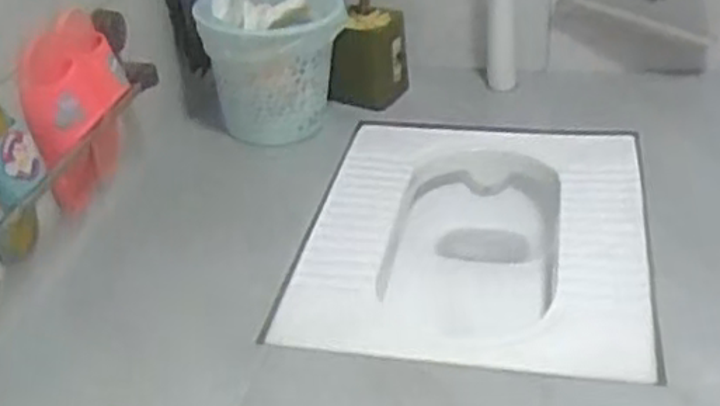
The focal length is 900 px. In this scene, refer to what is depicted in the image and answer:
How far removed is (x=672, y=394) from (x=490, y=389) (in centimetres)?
18.3

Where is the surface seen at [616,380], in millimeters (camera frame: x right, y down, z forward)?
(263, 181, 947)

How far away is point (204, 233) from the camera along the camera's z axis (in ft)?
4.104

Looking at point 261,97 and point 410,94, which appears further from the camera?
point 410,94

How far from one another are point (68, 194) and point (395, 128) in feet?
1.934

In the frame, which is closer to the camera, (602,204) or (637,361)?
(637,361)

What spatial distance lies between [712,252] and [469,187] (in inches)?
14.46

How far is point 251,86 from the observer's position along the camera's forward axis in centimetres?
137.2

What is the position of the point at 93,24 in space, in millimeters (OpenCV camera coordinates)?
(-349, -233, 1158)

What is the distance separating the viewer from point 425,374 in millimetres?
957

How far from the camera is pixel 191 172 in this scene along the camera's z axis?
4.545 feet

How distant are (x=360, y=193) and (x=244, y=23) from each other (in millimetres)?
314

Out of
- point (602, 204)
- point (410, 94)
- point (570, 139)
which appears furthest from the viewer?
point (410, 94)

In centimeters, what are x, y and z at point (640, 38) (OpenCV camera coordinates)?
(47.5, -27.9, 154.5)

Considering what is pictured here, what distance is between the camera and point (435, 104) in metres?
1.560

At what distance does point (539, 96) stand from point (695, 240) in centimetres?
36.4

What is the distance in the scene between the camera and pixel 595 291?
1.084m

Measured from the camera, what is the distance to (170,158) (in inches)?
54.75

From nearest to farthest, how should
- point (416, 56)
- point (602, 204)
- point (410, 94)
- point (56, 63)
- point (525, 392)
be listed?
point (525, 392) < point (56, 63) < point (602, 204) < point (410, 94) < point (416, 56)

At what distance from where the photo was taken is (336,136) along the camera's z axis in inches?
59.18

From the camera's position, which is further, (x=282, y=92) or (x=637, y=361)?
(x=282, y=92)

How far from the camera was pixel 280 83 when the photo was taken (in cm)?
138.4

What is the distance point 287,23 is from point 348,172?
0.244 metres
